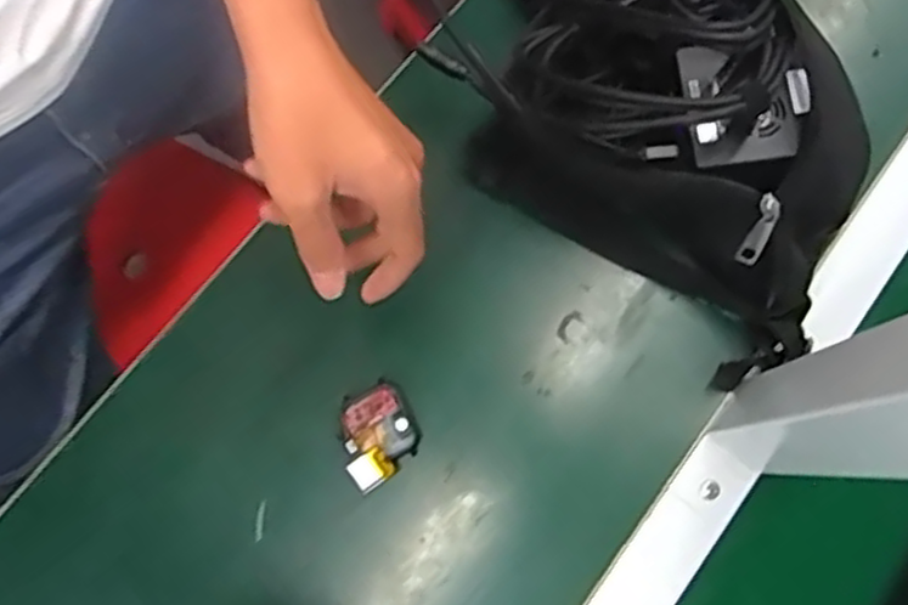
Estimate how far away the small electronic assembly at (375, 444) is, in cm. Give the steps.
Edges: (349, 396), (392, 476)
Real span: about 5.3 cm
Span in pixels = sqrt((392 - 349)^2 + (476 - 396)^2) = 91 px
Focal length: about 840 px
Depth = focal length * real span / span in pixels = 840 * 5.3 / 91 = 48.9 cm
